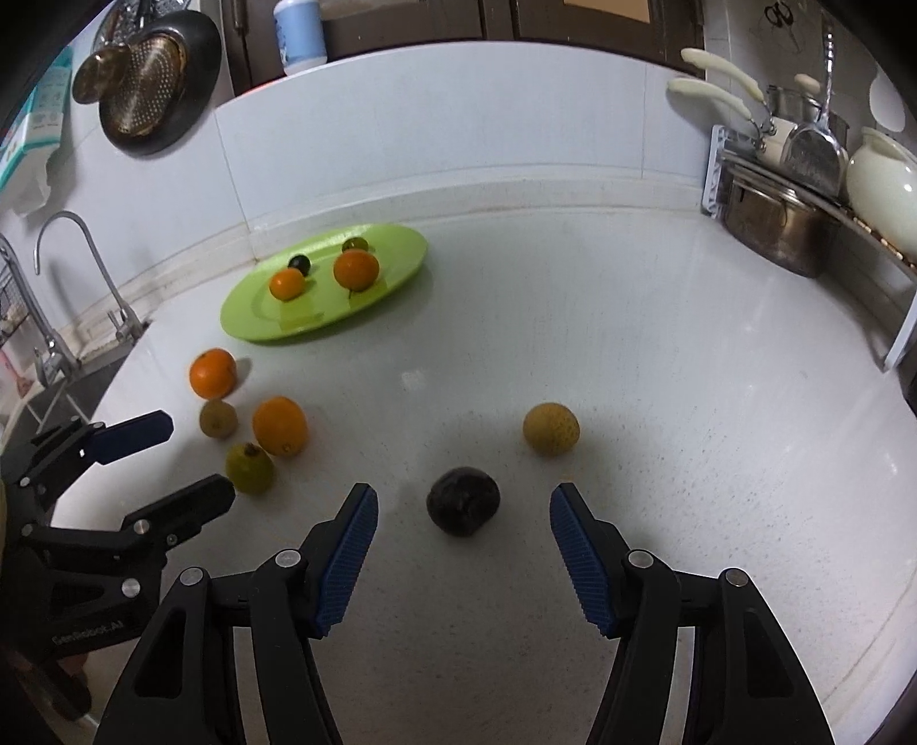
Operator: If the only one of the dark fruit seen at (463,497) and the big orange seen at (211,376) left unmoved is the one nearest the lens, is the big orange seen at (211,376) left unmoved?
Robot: no
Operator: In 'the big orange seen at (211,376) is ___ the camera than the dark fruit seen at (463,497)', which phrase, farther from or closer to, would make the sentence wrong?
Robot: closer to
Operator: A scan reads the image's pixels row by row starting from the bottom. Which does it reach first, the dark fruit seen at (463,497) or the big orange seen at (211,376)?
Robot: the dark fruit
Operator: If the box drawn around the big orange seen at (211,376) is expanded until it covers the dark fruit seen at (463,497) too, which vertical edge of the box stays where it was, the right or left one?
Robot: left
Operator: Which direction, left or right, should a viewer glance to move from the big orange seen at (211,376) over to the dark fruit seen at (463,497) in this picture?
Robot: right
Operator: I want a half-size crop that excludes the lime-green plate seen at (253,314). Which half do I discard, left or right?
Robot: left
